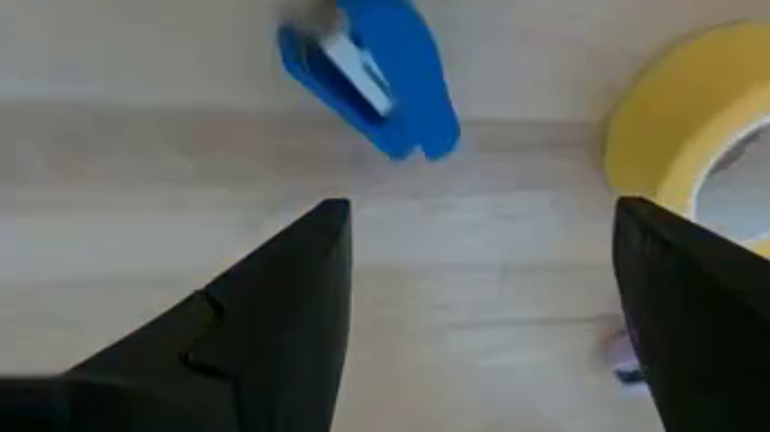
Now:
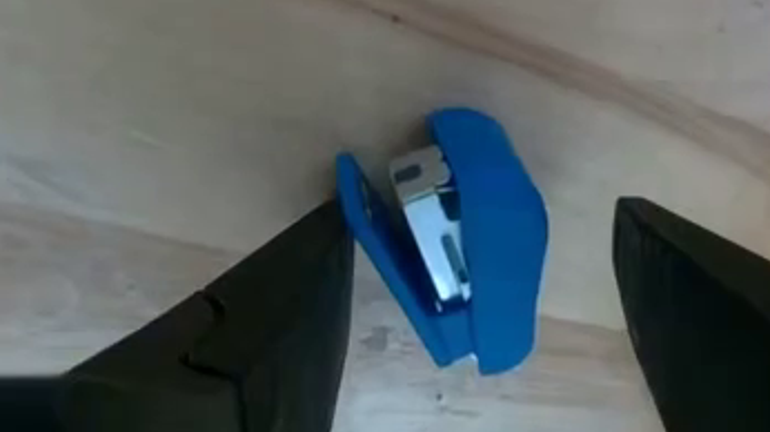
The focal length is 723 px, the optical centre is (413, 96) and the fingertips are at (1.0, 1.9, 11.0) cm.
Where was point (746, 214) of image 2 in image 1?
[624, 8]
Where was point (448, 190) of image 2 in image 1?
[352, 30]
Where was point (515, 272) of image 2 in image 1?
[424, 82]
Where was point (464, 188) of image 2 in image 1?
[363, 28]
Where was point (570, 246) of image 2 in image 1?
[473, 56]
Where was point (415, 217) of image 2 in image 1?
[338, 56]
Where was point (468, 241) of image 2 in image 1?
[381, 65]
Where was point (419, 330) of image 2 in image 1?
[368, 136]
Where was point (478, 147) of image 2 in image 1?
out of view
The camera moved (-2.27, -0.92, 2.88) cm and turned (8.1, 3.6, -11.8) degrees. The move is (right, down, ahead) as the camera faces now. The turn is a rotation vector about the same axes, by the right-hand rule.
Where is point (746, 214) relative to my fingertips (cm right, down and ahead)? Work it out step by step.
In image 1: (624, 8)
Lens distortion: small
Without the rotation = (624, 8) rotated by (-8.1, -3.6, 11.8) degrees = (578, 150)
Disparity in x = 578 - 746 = -168 px
Pixels from centre = 578 - 413 = 165 px
Depth = (focal length * move right - pixels from centre * move ahead) / disparity = (723 * (-2.27) - 165 * 2.88) / (-168) = (-1641.21 - 475.2) / (-168) = -2116.41 / (-168) = 12.6 cm
Right of the camera = (x - centre x) * depth / focal length = (746 - 413) * 12.6 / 723 = 5.8 cm
Down from the camera = (y - centre y) * depth / focal length = (214 - 96) * 12.6 / 723 = 2.1 cm
From the fingertips = (right, down, depth) - fingertips = (5.8, 2.1, 12.6) - (1.0, 1.9, 11.0) = (4.8, 0.2, 1.6) cm
Would closing now pinch that exact spot? no
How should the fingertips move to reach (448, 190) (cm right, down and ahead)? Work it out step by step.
In image 1: (352, 30)
Lens distortion: small
Without the rotation = (352, 30) rotated by (-8.1, -3.6, 11.8) degrees = (311, 116)
Disparity in x = 311 - 448 = -137 px
Pixels from centre = 311 - 413 = -102 px
Depth = (focal length * move right - pixels from centre * move ahead) / disparity = (723 * (-2.27) - (-102) * 2.88) / (-137) = (-1641.21 - (-293.76)) / (-137) = -1347.45 / (-137) = 9.8 cm
Right of the camera = (x - centre x) * depth / focal length = (448 - 413) * 9.8 / 723 = 0.5 cm
Down from the camera = (y - centre y) * depth / focal length = (190 - 96) * 9.8 / 723 = 1.3 cm
From the fingertips = (right, down, depth) - fingertips = (0.5, 1.3, 9.8) - (1.0, 1.9, 11.0) = (-0.5, -0.6, -1.2) cm
Would closing now pinch that exact spot? yes
